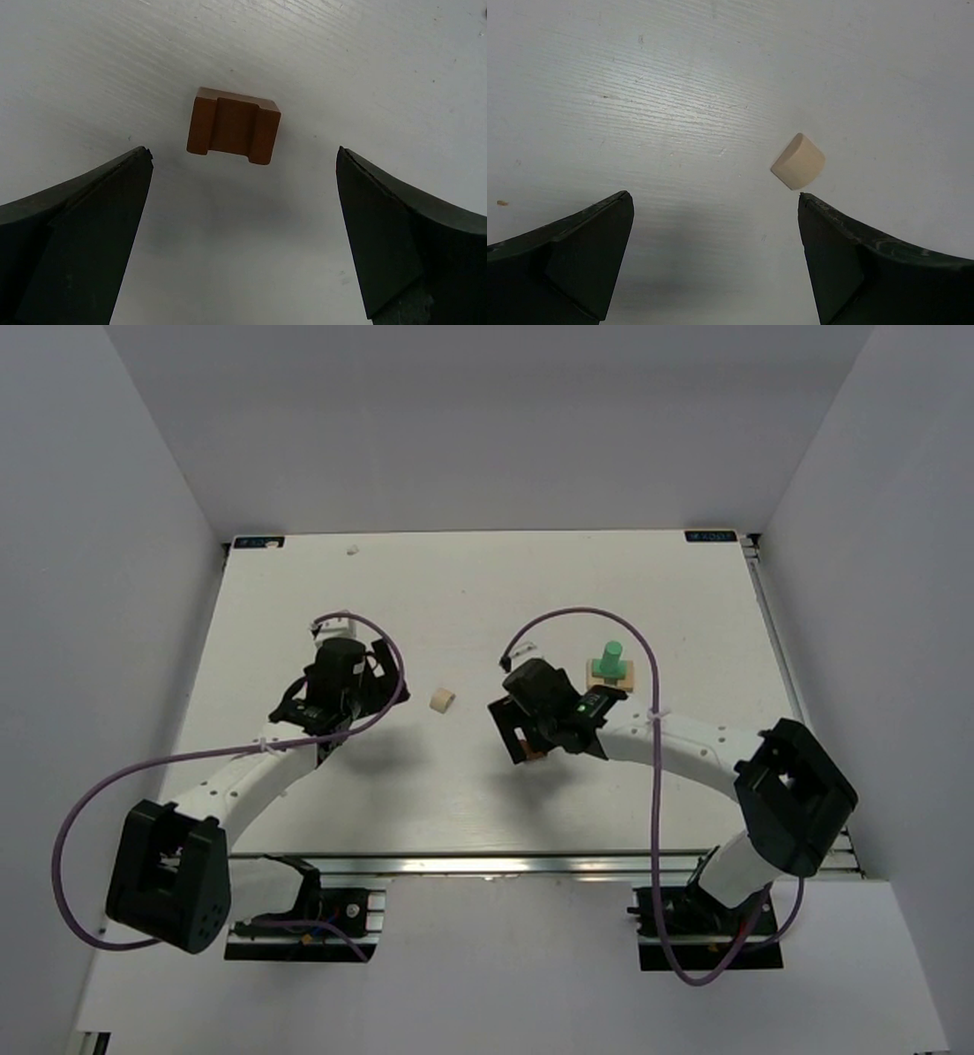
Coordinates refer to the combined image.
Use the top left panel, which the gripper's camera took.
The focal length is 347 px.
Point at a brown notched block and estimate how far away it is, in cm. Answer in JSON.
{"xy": [234, 125], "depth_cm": 18.3}
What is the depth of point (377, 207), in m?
0.101
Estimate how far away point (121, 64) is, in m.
0.191
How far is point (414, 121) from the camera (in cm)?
21.7
